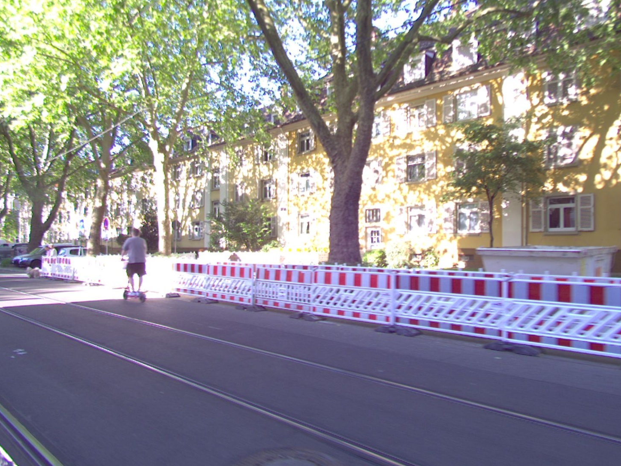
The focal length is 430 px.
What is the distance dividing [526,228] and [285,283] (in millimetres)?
14881

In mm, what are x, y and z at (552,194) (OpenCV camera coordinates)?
(11143, -1711, 19270)

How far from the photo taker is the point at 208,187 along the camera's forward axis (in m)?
39.5

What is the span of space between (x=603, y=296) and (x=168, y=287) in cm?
1148

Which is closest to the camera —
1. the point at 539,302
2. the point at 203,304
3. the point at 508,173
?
the point at 539,302

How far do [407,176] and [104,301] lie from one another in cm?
1749

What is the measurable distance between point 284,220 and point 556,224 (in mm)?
17781

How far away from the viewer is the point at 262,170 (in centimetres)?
3458

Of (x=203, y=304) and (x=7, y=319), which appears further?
(x=203, y=304)

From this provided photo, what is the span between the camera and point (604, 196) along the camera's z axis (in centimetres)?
1789

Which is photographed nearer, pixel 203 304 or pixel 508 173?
pixel 203 304

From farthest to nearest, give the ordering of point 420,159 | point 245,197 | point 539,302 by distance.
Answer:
point 245,197, point 420,159, point 539,302

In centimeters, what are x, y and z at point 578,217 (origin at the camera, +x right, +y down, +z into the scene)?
(1446, -80, 2249)

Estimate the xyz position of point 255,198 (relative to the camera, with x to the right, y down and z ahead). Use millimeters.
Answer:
(-4457, -2717, 35127)

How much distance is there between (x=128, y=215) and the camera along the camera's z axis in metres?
51.1

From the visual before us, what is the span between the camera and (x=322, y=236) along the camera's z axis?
29266 millimetres

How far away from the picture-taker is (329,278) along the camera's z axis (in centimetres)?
896

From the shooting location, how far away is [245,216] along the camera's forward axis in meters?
31.5

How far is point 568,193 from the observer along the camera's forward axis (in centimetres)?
1882

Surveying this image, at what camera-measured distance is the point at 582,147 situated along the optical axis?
60.7ft

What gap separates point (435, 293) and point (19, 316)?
9172mm

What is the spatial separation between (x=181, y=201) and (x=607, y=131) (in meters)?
35.8
